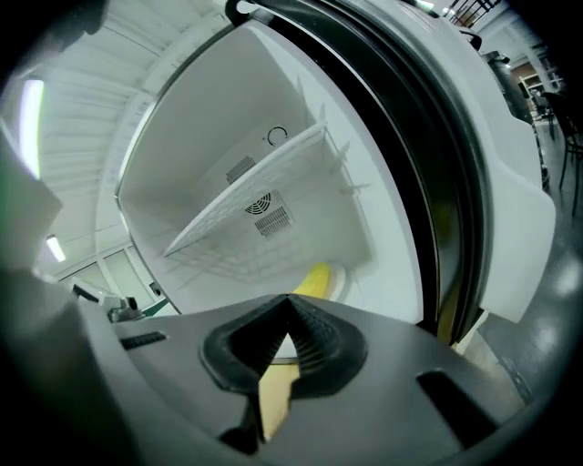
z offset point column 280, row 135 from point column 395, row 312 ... 13.0 centimetres
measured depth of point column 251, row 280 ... 40.5 centimetres
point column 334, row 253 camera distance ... 32.7 centimetres
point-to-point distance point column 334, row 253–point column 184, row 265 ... 35.2 centimetres
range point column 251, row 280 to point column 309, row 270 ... 18.5 centimetres
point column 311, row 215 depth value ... 31.6 centimetres
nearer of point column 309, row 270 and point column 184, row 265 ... point column 184, row 265
